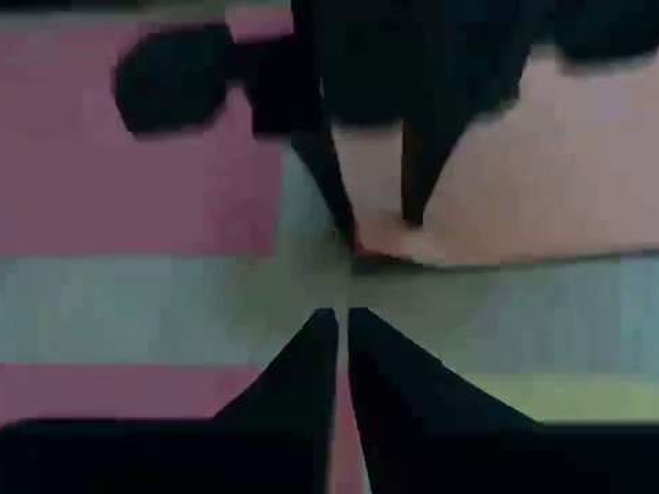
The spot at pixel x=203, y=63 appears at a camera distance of 14.9 centimeters.
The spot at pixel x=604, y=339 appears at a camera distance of 18.8 centimeters.
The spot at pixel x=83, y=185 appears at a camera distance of 23.9 centimeters.
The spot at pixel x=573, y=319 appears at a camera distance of 19.4 centimeters.
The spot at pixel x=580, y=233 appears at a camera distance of 22.0 centimeters.
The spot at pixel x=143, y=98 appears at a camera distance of 15.0 centimeters.
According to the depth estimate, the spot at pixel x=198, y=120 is 15.8 centimeters from the camera.
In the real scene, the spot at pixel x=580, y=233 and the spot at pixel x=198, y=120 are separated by 18.1 centimeters, point to point.
